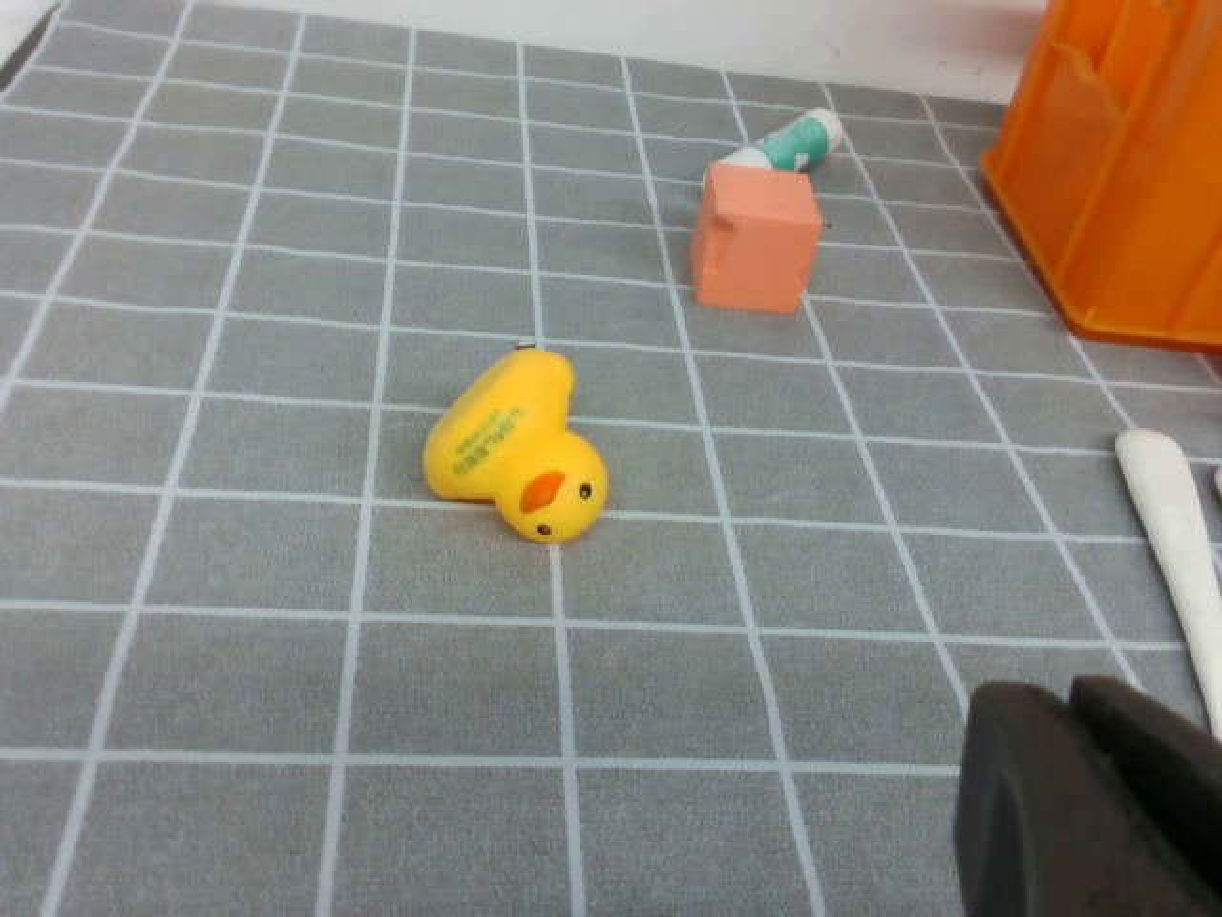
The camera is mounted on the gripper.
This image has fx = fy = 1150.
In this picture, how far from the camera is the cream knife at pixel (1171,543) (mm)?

328

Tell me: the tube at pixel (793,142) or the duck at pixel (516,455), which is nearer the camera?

duck

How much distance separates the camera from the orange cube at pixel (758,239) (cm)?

37.5

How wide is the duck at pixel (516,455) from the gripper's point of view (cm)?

4.2

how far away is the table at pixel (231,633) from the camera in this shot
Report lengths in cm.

25.7

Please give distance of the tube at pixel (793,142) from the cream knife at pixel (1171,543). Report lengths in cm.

22.4

